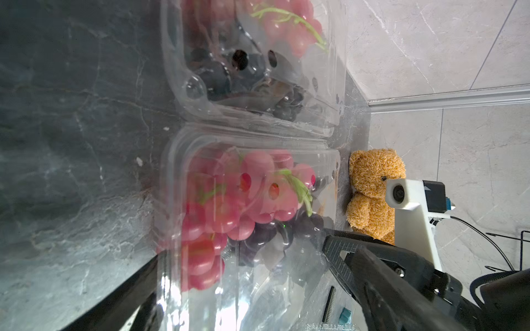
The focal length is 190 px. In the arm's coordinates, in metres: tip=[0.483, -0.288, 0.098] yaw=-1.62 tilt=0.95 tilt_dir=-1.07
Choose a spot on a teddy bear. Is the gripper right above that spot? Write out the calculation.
Teddy bear: at (376, 166)
Spot straight below the gripper: (186, 225)
Error right in the image ≈ 0.413 m
Error up in the image ≈ 0.023 m
Image right, in the arm's axes = (cos(yaw), sin(yaw)) = (cos(-1.62), sin(-1.62)) = (-0.049, -0.999)
Image up, in the arm's axes = (-sin(yaw), cos(yaw)) = (0.999, -0.049)
Move = error right × image right + error up × image up = 0.413 × (-0.049, -0.999) + 0.023 × (0.999, -0.049) = (0.003, -0.414) m
New position = tip + move = (0.483, -0.288) + (0.003, -0.414) = (0.486, -0.702) m
Distance to move = √(0.003² + (-0.414)²) = 0.414 m
Lined up (within 0.02 m)? 0.414 ≥ 0.02, so no
